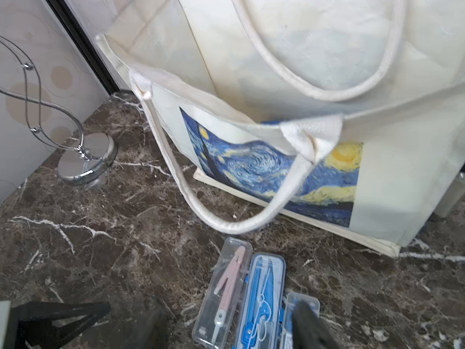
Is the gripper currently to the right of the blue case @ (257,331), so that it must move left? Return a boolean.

false

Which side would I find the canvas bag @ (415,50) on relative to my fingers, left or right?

right

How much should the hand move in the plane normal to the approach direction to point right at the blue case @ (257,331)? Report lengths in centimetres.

right 3.6cm; down 21.4cm

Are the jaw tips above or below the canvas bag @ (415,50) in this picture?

below

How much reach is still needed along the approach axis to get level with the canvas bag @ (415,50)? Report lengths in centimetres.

approximately 22.1cm

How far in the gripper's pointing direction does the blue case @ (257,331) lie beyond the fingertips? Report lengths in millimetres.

approximately 134mm

